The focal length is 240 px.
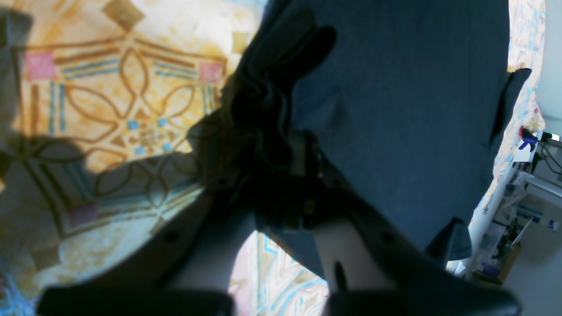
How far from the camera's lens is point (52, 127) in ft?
0.259

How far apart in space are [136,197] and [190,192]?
2.2cm

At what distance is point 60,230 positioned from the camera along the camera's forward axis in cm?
9.0

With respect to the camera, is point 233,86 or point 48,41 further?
point 233,86

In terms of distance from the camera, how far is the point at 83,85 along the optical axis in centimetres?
8.0

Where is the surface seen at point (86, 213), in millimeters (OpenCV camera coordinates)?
(-79, 21, 93)

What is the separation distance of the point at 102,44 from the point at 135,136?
33 mm

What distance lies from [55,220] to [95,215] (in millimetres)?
12

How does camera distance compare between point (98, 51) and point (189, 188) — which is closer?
point (98, 51)

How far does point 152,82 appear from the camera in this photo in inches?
3.62

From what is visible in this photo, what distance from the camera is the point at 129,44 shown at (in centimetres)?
8.4

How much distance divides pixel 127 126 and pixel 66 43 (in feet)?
0.101

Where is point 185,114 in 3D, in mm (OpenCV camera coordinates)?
(-44, -20, 103)

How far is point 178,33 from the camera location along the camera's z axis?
9.1cm

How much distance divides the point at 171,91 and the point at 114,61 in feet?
0.068

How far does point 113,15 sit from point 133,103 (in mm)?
29

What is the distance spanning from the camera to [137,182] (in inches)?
3.95

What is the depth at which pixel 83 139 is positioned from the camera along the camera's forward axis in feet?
0.279

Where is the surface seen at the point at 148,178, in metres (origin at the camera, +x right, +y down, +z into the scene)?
(-0.059, 0.008, 0.102)

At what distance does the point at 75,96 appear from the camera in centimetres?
8.0
